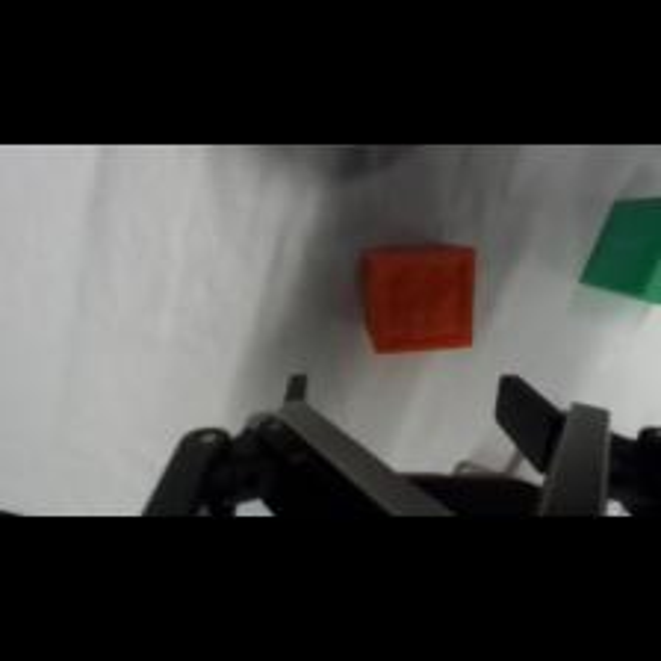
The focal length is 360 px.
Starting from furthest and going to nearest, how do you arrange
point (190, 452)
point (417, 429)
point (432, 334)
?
point (417, 429) → point (432, 334) → point (190, 452)

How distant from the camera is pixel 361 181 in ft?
0.740

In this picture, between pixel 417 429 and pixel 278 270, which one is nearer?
pixel 278 270

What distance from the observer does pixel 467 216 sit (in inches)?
9.14

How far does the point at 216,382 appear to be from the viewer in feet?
0.856

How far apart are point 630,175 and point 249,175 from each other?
9.49 inches

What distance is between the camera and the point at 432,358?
0.846ft

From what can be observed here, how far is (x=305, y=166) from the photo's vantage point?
22.3 centimetres

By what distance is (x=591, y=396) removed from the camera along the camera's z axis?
26.8 cm

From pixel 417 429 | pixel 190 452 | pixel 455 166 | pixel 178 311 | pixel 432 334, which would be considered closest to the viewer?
pixel 190 452

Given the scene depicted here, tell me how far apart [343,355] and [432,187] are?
126 millimetres

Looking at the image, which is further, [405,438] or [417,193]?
[405,438]

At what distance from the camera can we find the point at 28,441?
271 mm

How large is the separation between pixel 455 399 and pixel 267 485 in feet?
0.650

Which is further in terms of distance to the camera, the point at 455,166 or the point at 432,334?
the point at 455,166

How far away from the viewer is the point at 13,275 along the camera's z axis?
23.8 centimetres

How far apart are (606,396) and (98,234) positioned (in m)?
0.377

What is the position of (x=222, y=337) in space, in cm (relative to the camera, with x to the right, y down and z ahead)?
(-7.7, 0.2, 25.2)

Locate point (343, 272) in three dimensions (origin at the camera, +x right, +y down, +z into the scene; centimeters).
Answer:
(0.8, -4.2, 24.1)

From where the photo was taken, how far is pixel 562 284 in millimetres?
245

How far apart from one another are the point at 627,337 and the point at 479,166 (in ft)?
0.537

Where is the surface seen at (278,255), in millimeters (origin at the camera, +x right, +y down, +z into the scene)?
(-35, -53, 237)
